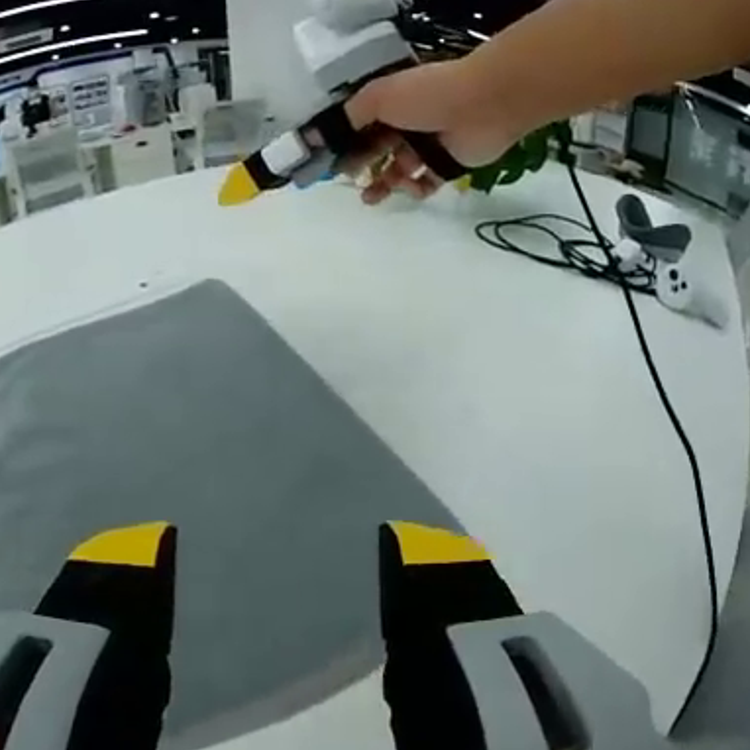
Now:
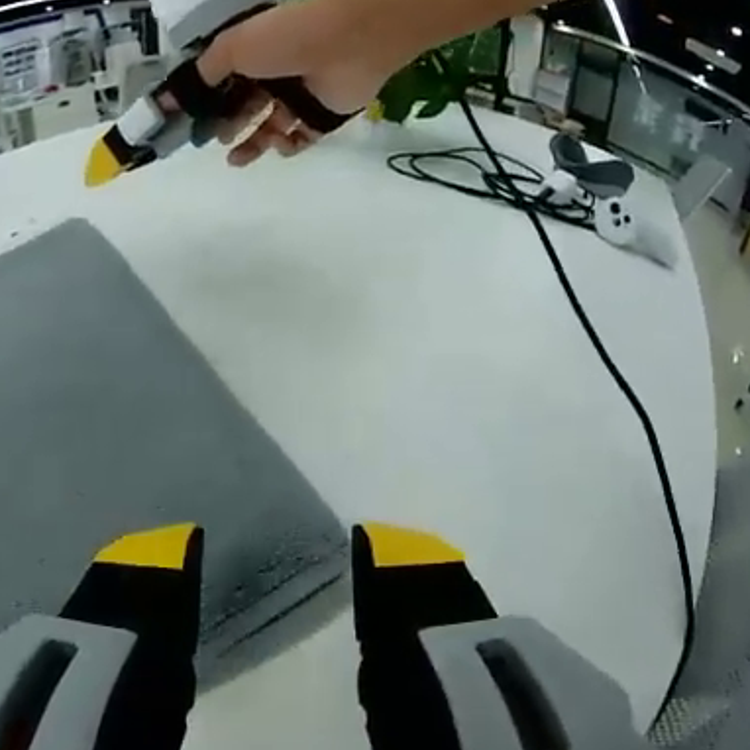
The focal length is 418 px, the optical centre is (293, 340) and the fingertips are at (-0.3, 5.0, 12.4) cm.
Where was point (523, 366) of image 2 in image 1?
[598, 422]
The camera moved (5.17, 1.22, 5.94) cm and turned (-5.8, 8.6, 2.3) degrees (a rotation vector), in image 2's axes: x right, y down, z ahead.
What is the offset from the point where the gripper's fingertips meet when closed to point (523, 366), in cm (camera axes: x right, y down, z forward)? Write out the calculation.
Match in image 1: (598, 422)
Lens distortion: too large to triangulate
Depth by eye ≈ 22.6 cm
Right of the camera ≈ 13.9 cm
Down from the camera ≈ 1.6 cm
Offset = (right, down, depth) - fingertips = (13.9, 1.6, 22.6) - (-0.3, 5.0, 12.4) = (14.2, -3.4, 10.2) cm
If I closed now, would that point be between the fingertips? no
